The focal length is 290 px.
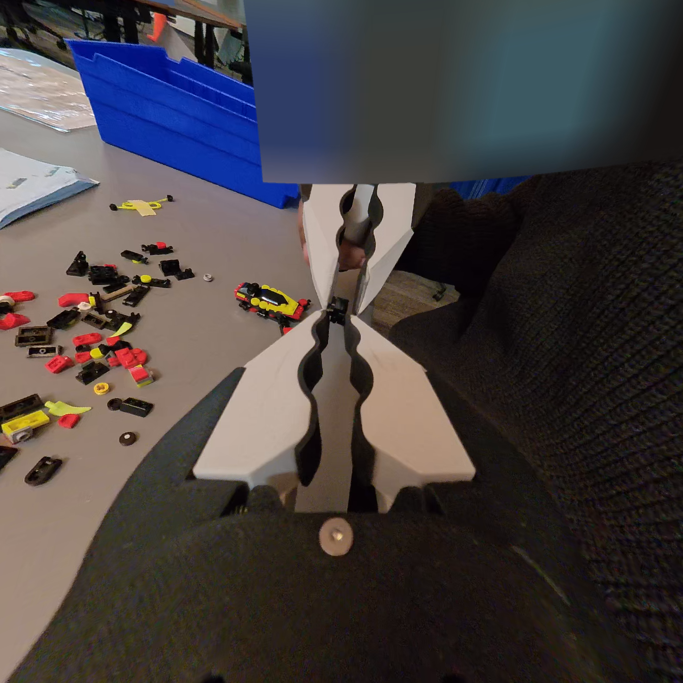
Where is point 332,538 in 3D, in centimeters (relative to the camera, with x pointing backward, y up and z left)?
(-5.2, -3.5, 0.2)

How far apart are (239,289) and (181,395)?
0.11 metres

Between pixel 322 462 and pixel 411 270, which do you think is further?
pixel 411 270

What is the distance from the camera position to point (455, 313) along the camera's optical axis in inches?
12.35

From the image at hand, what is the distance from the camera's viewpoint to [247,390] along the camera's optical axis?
0.09 metres

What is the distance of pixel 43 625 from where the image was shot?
12.0cm

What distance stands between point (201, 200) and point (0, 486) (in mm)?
364

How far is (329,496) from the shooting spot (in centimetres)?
19.1

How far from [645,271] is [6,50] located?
3.168 feet

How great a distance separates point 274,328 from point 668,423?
0.26 meters

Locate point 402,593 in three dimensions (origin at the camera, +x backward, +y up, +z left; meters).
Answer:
(-0.044, -0.039, -0.009)

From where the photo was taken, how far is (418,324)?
31.8 cm

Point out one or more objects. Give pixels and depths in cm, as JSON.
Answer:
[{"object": "grey table", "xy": [222, 229], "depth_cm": 36.1}]

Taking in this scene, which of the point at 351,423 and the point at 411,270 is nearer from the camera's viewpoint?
the point at 351,423

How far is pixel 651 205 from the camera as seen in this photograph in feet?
0.47

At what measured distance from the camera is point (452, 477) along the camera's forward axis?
0.210 feet

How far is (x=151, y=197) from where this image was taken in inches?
14.04

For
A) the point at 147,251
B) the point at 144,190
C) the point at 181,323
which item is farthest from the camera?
the point at 144,190
